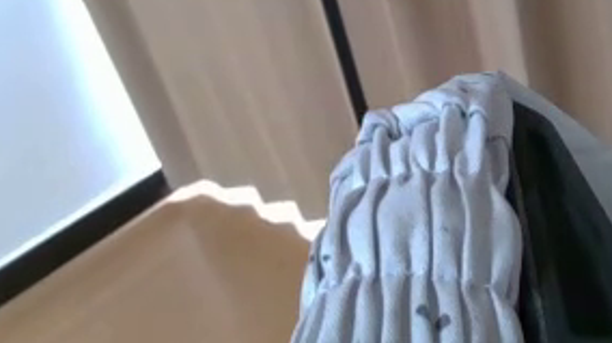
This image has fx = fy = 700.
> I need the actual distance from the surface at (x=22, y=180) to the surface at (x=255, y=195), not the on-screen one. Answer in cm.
65.9
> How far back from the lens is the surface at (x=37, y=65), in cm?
187.7
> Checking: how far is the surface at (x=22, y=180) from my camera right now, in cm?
191.4
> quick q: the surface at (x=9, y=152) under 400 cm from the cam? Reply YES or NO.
YES
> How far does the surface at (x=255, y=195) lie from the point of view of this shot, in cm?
164.1
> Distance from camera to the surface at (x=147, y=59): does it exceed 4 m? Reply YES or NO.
NO
